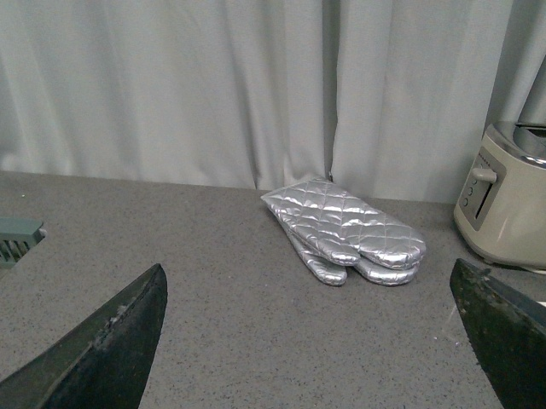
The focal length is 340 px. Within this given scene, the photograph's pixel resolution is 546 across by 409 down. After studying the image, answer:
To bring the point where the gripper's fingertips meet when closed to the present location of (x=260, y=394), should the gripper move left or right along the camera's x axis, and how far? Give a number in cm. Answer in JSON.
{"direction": "left", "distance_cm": 2.3}

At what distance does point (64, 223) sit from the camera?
0.591 meters

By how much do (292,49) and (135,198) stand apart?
1.312 ft

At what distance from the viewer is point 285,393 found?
1.163ft

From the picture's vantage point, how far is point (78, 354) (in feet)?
0.211

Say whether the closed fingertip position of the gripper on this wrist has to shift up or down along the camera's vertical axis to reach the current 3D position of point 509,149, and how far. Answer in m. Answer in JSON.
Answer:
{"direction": "up", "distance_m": 0.103}

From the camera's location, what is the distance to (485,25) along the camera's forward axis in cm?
50.2

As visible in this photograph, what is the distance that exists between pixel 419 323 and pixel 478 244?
7.37 inches

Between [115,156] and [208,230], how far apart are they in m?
0.287

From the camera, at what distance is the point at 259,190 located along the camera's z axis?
707 mm

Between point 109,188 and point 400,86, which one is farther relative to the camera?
point 109,188

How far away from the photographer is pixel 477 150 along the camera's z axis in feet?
1.993

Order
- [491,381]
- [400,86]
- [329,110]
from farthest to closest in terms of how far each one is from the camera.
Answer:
1. [329,110]
2. [400,86]
3. [491,381]

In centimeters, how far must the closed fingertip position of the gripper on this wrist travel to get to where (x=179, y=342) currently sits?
35.1

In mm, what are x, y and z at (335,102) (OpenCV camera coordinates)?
(114, -194, 614)

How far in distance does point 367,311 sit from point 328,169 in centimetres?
31.3

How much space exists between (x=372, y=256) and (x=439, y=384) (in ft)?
0.586

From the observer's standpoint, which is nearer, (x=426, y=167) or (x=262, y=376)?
(x=262, y=376)

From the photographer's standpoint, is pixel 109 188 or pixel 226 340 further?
pixel 109 188

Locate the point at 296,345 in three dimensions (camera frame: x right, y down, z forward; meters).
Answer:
(0.028, 0.161, 0.403)

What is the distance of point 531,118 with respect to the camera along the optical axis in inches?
22.72

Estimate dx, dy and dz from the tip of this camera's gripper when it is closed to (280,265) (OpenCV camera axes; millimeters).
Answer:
(1, 67, 420)

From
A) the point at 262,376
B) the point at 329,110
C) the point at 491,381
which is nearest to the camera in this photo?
the point at 491,381

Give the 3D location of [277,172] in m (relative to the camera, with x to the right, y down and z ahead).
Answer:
(0.010, -0.076, 0.699)

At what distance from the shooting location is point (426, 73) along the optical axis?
0.552 meters

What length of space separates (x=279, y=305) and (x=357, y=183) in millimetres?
326

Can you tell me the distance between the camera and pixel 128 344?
0.076 m
